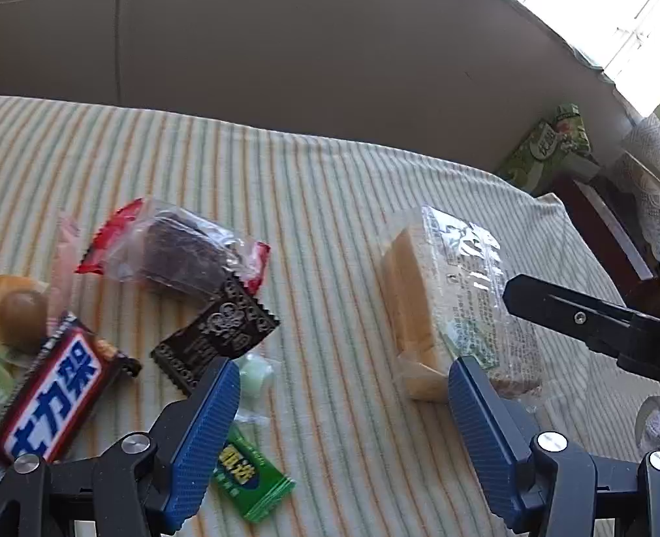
Measure the straight-line distance from point (172, 18) to the chocolate bar @ (54, 400). (Unit: cm) Round it.
Around 54 cm.
Measure the straight-line distance from point (376, 370) to point (626, 296). (Unit: cm) Round it.
Around 77 cm.
Measure the straight-line distance from point (28, 217) to point (540, 267). (Unit: cm) Round it.
Around 38 cm.
Measure the straight-line distance from point (295, 507) to point (207, 21). (Unit: cm) Round it.
Around 58 cm.
Compared with point (376, 370), is the chocolate bar @ (54, 400) closer to the camera?
Yes.
